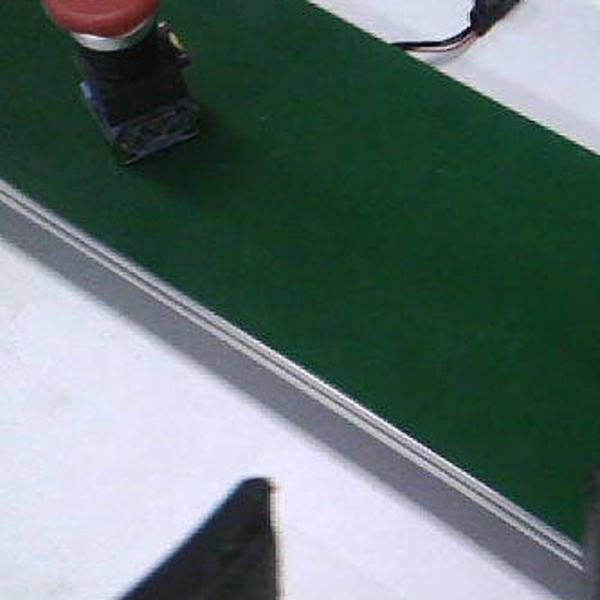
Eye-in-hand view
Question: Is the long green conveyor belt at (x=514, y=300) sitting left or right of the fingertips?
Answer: Right

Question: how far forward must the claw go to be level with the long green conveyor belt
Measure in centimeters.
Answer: ~21.2 centimeters

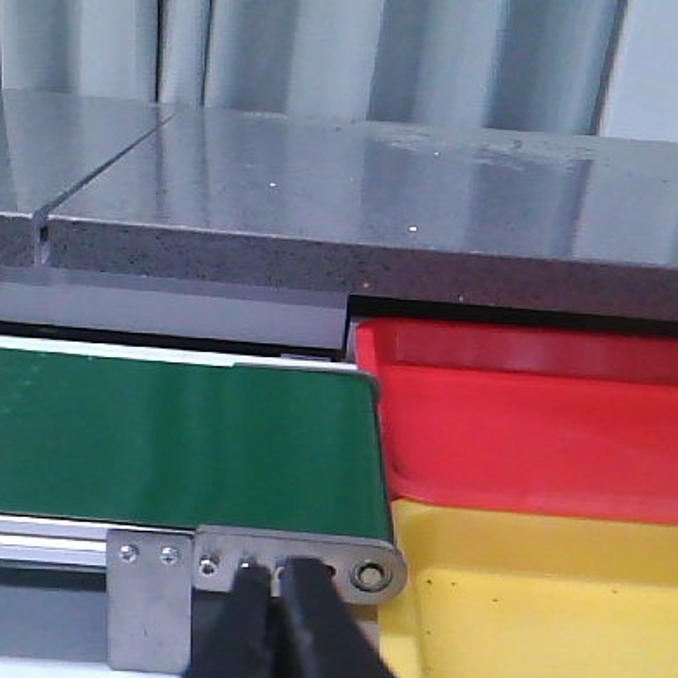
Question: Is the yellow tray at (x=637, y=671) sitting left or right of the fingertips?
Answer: Right

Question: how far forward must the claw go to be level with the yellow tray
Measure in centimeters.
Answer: ~20.1 centimeters

